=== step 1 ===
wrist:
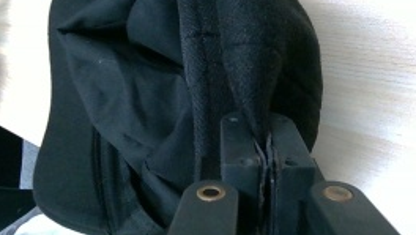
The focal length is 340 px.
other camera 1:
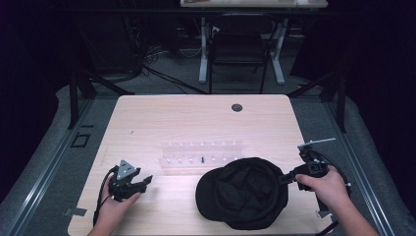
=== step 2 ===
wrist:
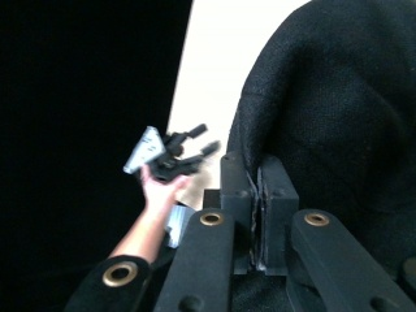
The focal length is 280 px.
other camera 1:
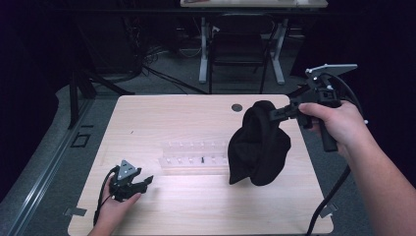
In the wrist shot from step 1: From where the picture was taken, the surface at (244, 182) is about 81 millimeters away.
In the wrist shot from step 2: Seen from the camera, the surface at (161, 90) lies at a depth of 1348 millimeters.
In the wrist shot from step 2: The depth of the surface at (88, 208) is 1321 millimeters.
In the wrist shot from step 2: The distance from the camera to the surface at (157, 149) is 493 millimeters.
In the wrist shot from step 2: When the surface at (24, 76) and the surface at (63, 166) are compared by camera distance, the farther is the surface at (63, 166).
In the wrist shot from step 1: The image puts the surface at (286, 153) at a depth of 83 millimeters.
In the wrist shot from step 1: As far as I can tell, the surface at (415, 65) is 174 millimeters from the camera.
